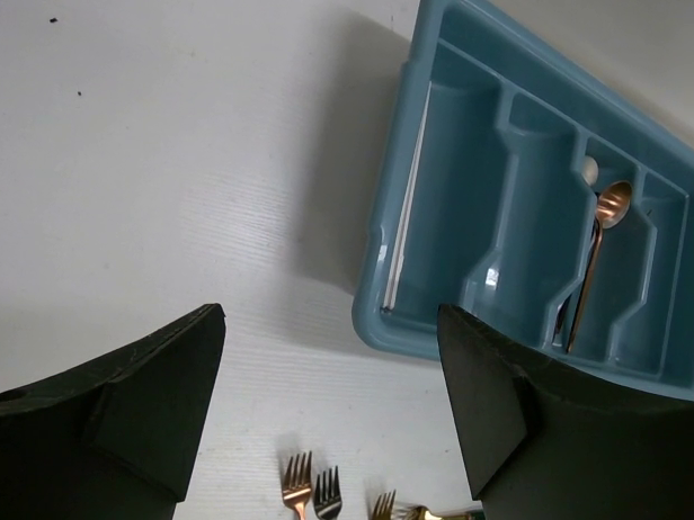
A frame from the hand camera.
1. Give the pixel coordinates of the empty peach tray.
I don't see the empty peach tray anywhere in the frame.
2. Camera-to-teal tray at 454,180 range? Answer in a sentence.
The distance from the camera to the teal tray at 454,180 is 44 cm.
